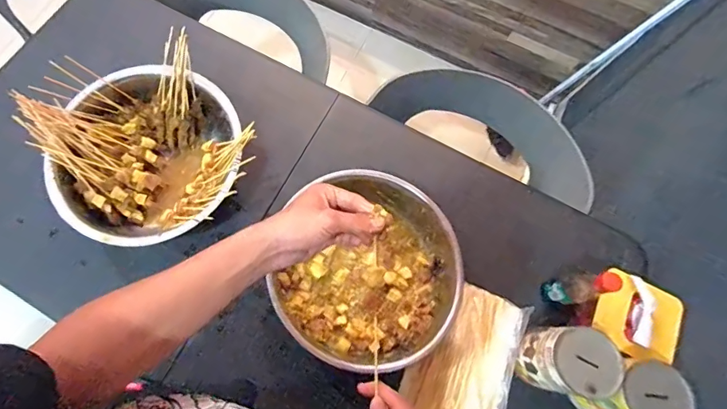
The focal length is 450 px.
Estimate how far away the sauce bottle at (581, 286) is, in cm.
65.3
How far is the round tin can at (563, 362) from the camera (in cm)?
61.8
